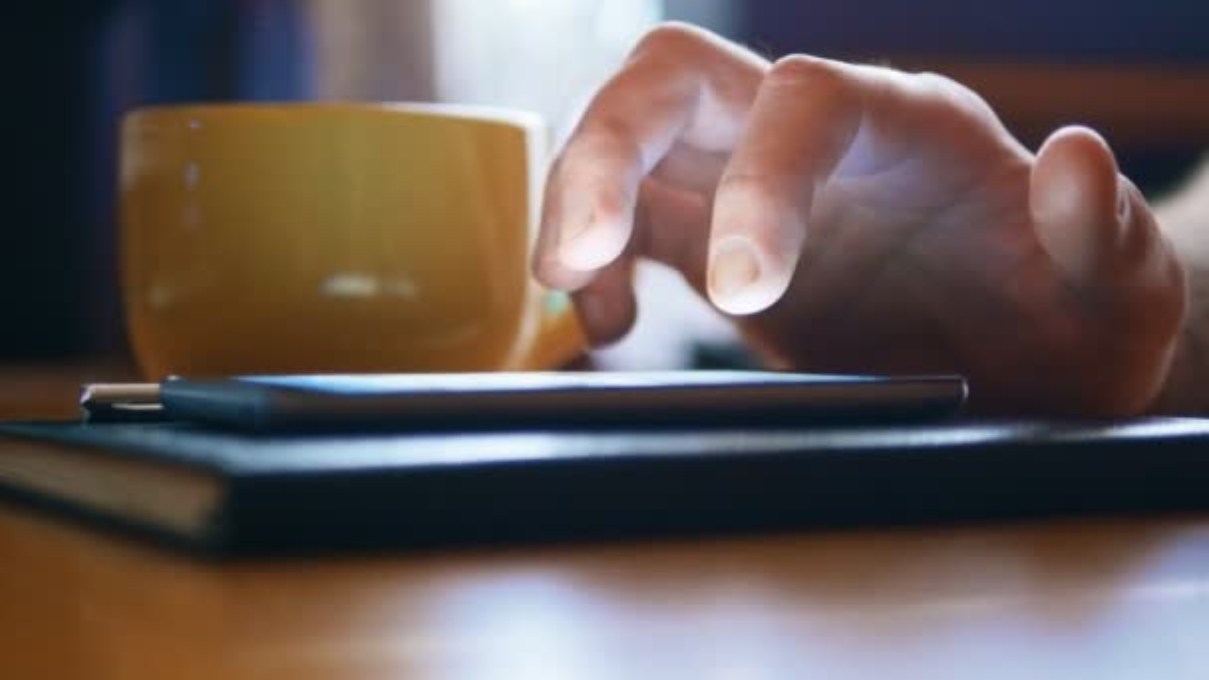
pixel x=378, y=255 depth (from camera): 0.579 m.
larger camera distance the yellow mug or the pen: The yellow mug.
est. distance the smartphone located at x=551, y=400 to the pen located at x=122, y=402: 0.095 m.
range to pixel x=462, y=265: 0.589 m.
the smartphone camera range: 0.410 m.
